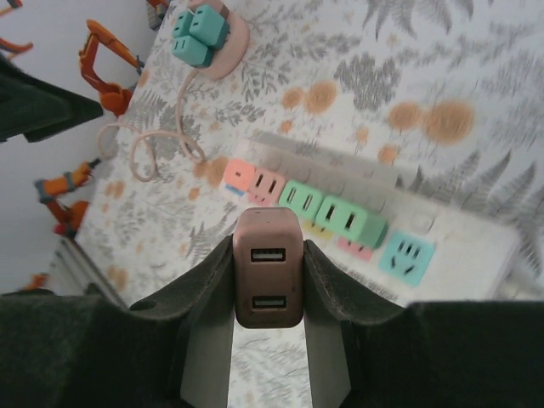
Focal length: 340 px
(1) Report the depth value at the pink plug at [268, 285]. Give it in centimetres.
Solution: 12.1 centimetres, roughly.
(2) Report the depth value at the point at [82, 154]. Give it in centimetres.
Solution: 74.1 centimetres, roughly.
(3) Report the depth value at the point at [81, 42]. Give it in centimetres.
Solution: 67.7 centimetres, roughly.
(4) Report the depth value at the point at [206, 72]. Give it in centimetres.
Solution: 51.2 centimetres, roughly.
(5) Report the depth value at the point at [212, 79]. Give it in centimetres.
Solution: 52.6 centimetres, roughly.
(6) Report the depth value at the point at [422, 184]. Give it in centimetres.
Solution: 29.2 centimetres, roughly.
